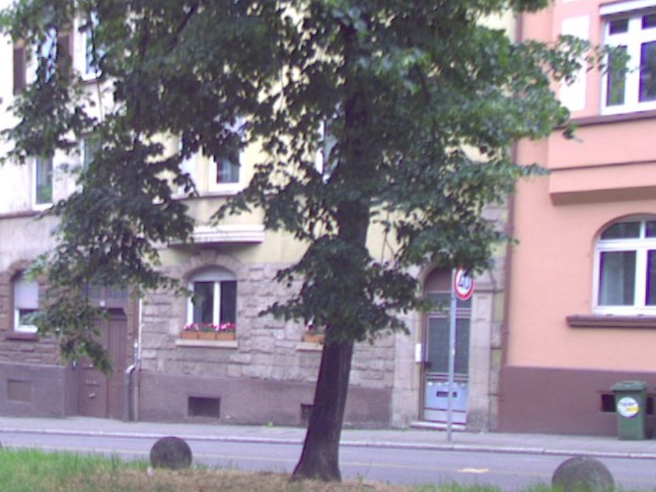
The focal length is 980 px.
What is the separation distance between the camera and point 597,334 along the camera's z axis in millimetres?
17727

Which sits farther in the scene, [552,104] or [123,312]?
[123,312]

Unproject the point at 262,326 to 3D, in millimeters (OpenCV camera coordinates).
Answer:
(-1395, 1653, 21053)

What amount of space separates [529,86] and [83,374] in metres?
17.9

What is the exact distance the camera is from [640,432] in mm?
15567

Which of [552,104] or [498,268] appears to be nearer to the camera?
[552,104]

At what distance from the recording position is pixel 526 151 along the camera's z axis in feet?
61.0

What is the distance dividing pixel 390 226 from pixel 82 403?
17518mm

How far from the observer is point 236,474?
714 cm

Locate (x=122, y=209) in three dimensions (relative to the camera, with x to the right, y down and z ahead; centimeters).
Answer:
(-192, -34, 914)

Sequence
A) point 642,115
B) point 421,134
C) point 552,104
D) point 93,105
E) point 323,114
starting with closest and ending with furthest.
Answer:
point 421,134 < point 93,105 < point 552,104 < point 323,114 < point 642,115

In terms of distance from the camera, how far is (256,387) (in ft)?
68.7

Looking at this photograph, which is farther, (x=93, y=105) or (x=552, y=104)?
(x=552, y=104)

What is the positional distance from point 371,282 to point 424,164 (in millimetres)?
974

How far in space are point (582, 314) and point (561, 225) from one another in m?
1.51

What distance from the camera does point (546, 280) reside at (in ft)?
59.7

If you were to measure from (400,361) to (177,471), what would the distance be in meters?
12.9

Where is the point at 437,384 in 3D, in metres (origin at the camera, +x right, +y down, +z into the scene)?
(2.02, 2.57, 19.29)

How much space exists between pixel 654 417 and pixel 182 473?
11565mm

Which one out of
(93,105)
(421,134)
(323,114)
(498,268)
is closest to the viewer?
(421,134)

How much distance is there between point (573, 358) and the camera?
1775 cm

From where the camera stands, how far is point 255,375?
20903mm

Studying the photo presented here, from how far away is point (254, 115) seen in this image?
7.45m
